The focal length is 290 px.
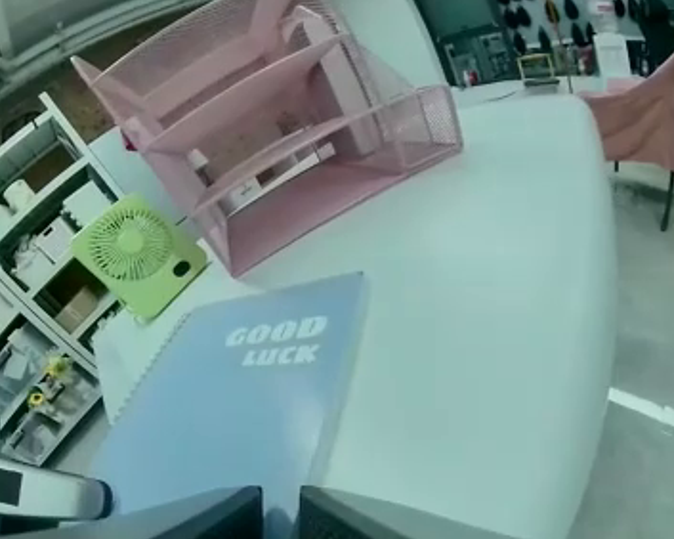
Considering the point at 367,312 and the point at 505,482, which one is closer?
the point at 505,482

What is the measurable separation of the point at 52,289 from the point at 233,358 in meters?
2.836

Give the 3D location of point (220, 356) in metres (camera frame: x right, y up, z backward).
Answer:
(-0.084, -0.061, -0.191)

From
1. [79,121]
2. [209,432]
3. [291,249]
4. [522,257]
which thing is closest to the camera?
[209,432]

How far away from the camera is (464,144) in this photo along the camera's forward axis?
0.380 m

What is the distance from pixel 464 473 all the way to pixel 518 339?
7.0 centimetres

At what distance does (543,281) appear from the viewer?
0.497ft

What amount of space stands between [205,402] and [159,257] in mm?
278

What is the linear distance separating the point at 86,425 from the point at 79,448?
0.730 feet

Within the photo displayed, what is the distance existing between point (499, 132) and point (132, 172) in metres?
2.260

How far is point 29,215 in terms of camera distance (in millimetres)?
1338

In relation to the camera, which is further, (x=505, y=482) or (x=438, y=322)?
(x=438, y=322)

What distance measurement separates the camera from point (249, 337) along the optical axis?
0.198 metres

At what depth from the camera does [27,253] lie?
132.6 cm

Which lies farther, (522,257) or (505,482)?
(522,257)

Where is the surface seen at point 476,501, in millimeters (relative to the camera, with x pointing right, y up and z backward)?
(52, -74, -76)

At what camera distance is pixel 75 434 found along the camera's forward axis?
4.941 feet

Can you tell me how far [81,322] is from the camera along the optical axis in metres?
1.545

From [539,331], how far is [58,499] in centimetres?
27.0

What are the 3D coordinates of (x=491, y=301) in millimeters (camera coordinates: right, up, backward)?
(84, -14, -153)

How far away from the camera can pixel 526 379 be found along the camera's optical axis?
11.0 cm

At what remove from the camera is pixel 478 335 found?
13.7cm

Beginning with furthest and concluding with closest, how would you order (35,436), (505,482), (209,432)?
(35,436) → (209,432) → (505,482)
